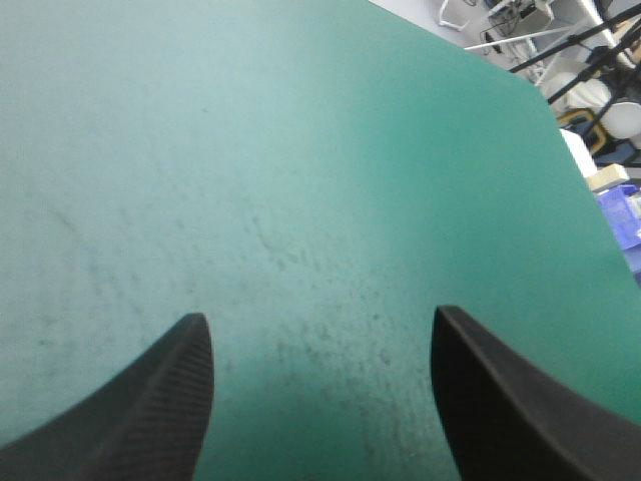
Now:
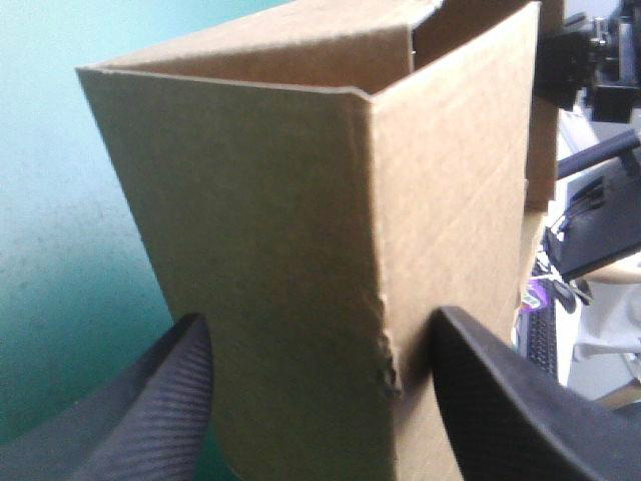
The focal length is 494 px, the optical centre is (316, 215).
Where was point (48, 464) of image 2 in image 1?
on the gripper
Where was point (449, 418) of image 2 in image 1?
on the gripper
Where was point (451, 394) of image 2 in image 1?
on the gripper
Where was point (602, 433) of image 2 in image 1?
on the gripper
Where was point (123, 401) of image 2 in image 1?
on the gripper
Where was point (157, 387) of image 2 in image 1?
on the gripper
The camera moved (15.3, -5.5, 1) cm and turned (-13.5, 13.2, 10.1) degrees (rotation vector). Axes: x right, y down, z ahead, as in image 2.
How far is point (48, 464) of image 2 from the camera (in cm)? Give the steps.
Match in image 1: it moves with the camera, so can't triangulate
Estimated depth ≈ 6.2 cm
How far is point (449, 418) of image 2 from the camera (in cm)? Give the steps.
Match in image 1: it moves with the camera, so can't triangulate
Estimated depth ≈ 10.9 cm
